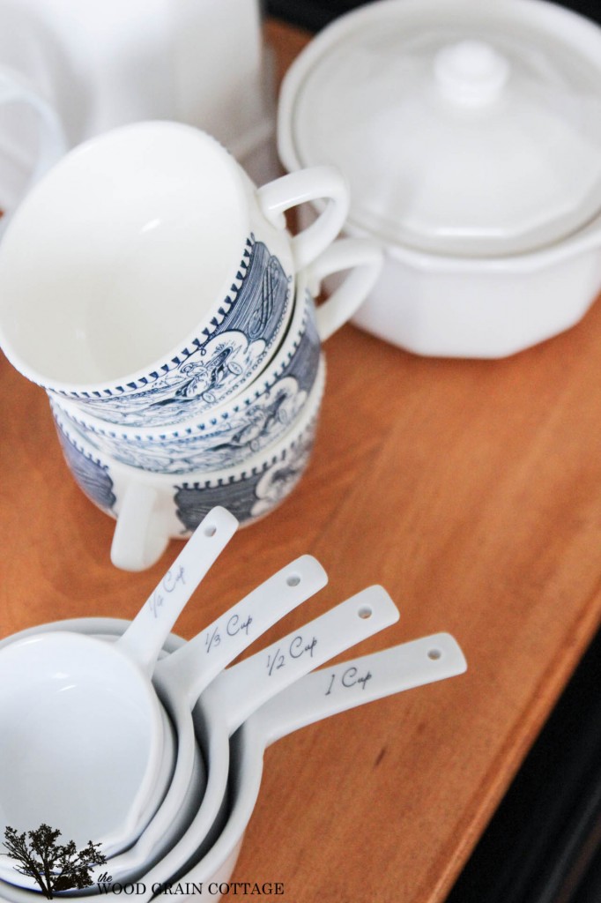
Seen from the camera, the teacup handle seen at (303, 194) lies at a depth of 0.468 m.
Relative to the camera, the measuring cup handle seen at (359, 683) sits at a depth of 0.421 m.
When the white ceramic measuring cup seen at (187, 690) and the lid knob are compared by distance to the camera, the closer is the white ceramic measuring cup.
The distance from the camera to the blue and white patterned teacup seen at (259, 398) is 0.471 m.
From the lens, the spot at (413, 391) is about 0.584 m away.
The measuring cup handle seen at (359, 683) and the blue and white patterned teacup seen at (259, 398) are 0.107 m apart.
Judging by eye, the spot at (192, 658) is 0.417 m from the camera.
